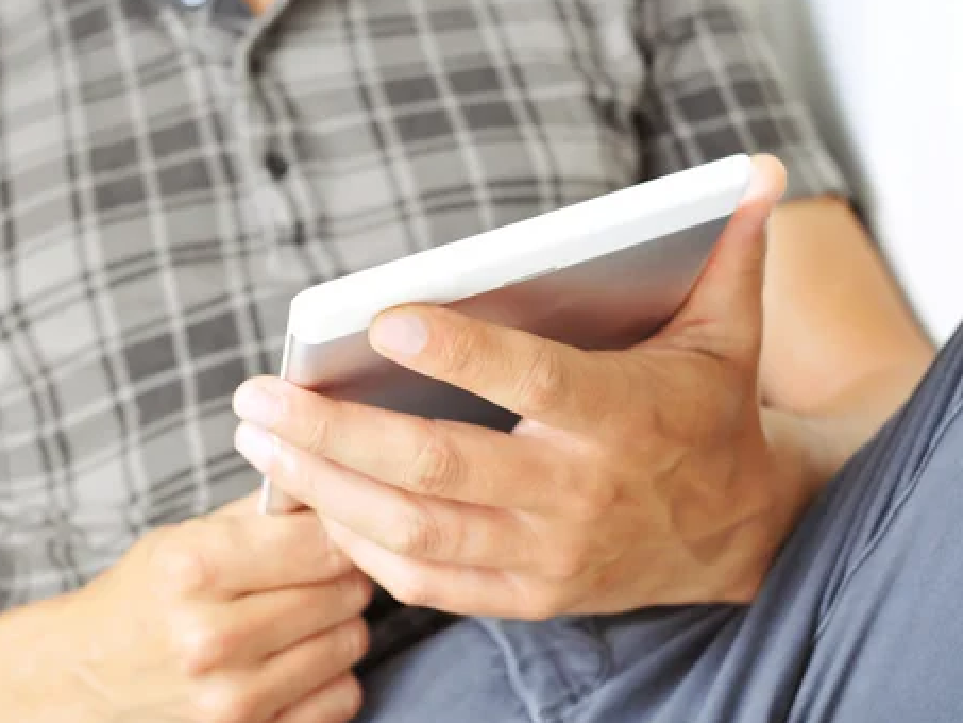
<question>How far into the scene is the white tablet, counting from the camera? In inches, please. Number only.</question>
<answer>18.9</answer>
